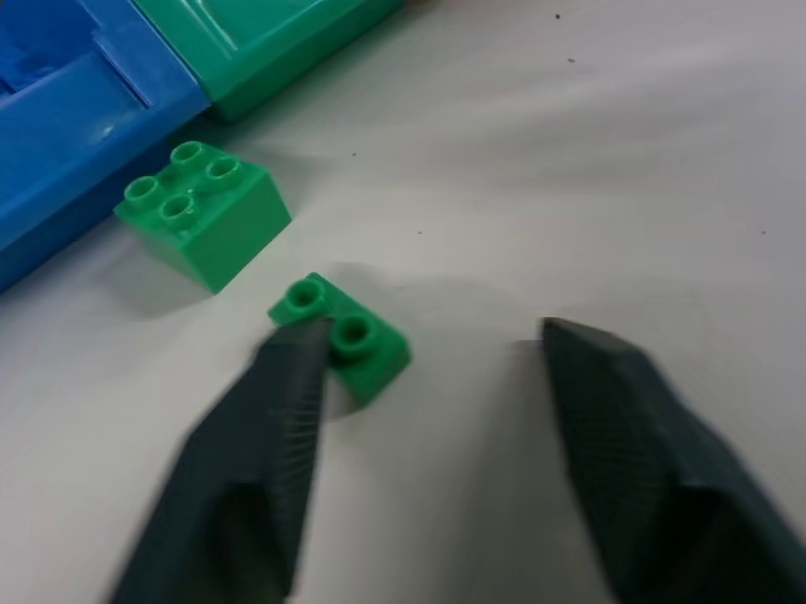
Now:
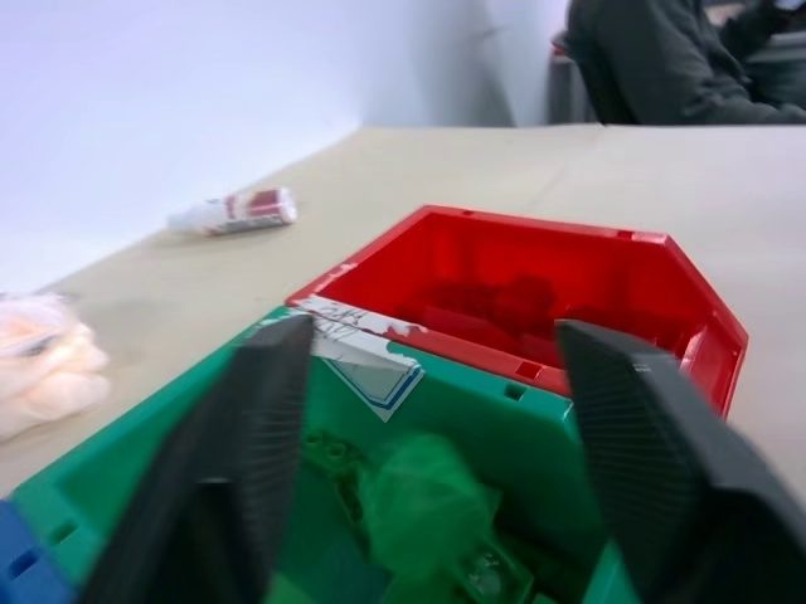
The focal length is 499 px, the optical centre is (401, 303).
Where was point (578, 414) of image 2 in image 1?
on the gripper
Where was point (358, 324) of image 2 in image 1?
out of view
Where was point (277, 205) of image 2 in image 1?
out of view
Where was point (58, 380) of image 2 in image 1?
out of view
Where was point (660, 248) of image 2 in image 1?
out of view
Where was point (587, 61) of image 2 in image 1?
out of view
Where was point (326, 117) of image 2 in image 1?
out of view
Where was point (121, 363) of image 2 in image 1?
out of view
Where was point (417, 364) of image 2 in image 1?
out of view
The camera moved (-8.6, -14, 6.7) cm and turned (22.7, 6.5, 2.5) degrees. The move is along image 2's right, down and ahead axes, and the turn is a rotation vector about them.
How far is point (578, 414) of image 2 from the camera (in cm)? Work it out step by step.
In image 1: it moves with the camera, so can't triangulate
Depth by eye: about 9.2 cm
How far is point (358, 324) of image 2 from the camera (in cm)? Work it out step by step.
In image 1: out of view, so can't triangulate
Depth by eye: about 22.8 cm
